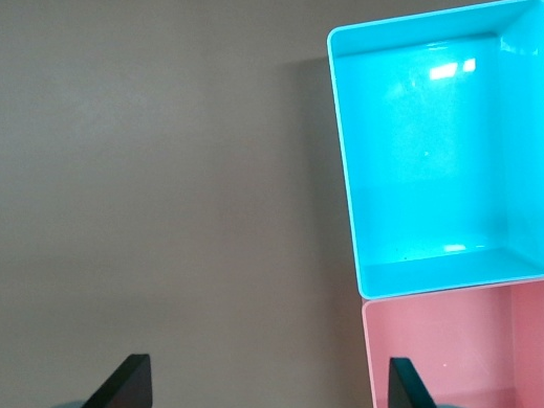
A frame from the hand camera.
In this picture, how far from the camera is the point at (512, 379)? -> Estimated at 555 millimetres.
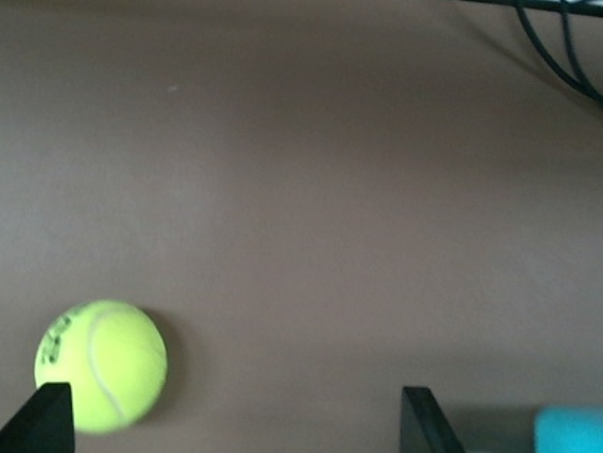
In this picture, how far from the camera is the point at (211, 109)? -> Estimated at 345 millimetres.
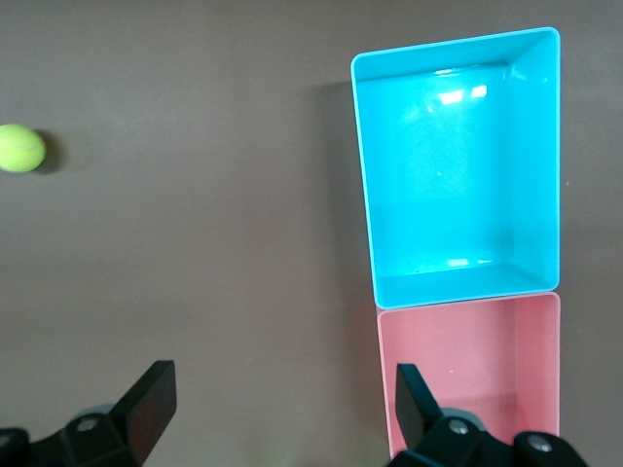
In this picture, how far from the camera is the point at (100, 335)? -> Estimated at 603 millimetres.
